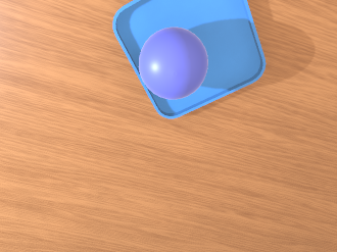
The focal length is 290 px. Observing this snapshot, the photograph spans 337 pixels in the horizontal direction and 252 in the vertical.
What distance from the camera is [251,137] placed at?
31.4 centimetres

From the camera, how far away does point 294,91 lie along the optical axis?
11.58 inches

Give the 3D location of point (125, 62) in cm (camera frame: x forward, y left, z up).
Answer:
(27.5, 4.0, 5.8)

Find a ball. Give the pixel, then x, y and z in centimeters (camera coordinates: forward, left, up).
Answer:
(172, 62), at (21.8, -0.3, 4.5)

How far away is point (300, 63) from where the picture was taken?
0.928 ft

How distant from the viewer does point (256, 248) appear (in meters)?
0.39

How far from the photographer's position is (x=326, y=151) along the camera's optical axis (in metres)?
0.33

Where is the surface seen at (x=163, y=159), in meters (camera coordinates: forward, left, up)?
(0.322, 0.006, -0.038)

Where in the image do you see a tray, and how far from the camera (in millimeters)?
(208, 15), 259 millimeters

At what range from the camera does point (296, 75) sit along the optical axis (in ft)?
0.94

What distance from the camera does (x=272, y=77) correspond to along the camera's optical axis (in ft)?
0.94

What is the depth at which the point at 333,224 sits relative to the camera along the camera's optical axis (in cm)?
37.4

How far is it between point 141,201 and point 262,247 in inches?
7.11
